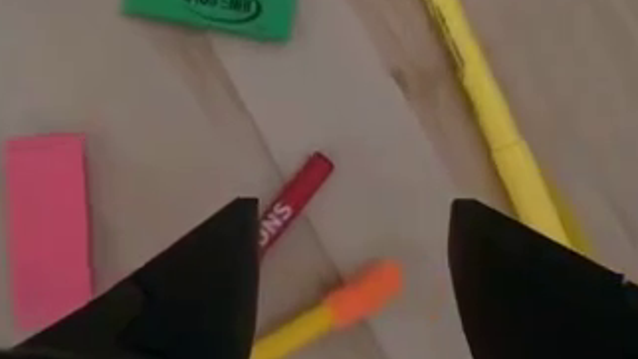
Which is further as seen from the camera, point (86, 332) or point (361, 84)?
point (361, 84)

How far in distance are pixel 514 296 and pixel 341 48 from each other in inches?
5.10

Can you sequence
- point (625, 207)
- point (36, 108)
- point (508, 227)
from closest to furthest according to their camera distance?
point (508, 227) < point (36, 108) < point (625, 207)

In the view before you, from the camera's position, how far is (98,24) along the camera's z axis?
0.179 metres

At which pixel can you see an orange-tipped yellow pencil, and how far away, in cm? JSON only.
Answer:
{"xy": [318, 316], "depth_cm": 18.4}

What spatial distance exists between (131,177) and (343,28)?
0.079 metres

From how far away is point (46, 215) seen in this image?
6.63 inches

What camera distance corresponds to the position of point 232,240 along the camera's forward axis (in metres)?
0.087

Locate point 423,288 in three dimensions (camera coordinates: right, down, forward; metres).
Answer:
(0.032, 0.033, 0.201)

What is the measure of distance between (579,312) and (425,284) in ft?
0.437

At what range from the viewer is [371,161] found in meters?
0.198

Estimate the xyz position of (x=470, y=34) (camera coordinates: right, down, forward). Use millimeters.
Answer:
(48, -46, 201)

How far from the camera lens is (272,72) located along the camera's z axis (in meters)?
0.192

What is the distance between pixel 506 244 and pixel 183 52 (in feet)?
0.417

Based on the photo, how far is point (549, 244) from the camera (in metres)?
0.087

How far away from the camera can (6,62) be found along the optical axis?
173mm

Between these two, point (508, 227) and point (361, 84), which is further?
point (361, 84)

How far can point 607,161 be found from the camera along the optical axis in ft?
0.725
